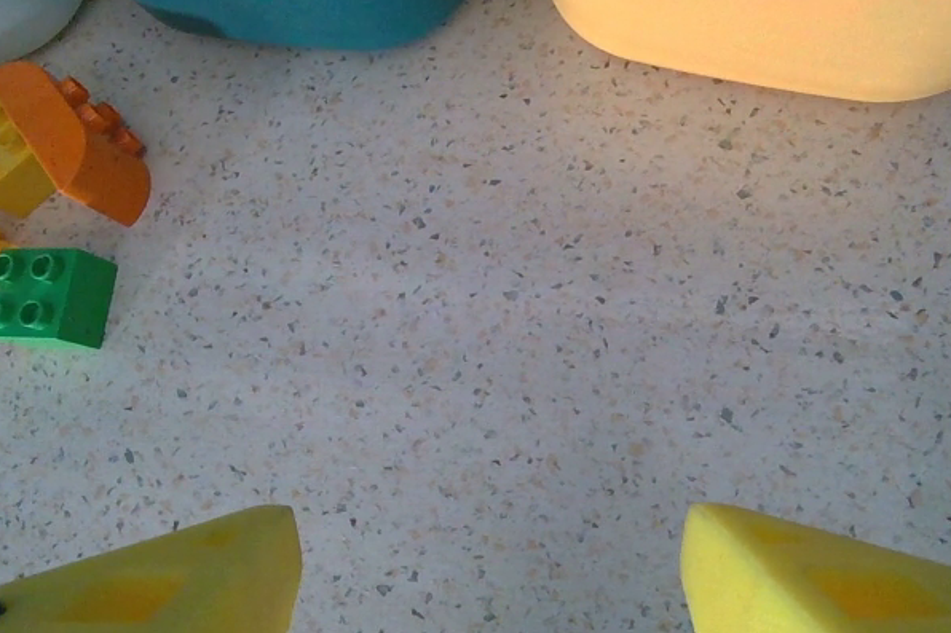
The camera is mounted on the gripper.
When the gripper slides sideways to push the green two-by-two lego at [50, 297], which side of the gripper trails, right or left, from the camera's view? Right.
If this photo were rotated 180 degrees, which would then sit nearer the bottom edge, the green two-by-two lego at [50, 297] or the yellow brick at [7, 177]? The yellow brick.
To tow the green two-by-two lego at [50, 297] toward the nearer side edge of the picture, do you pull it left? Yes.
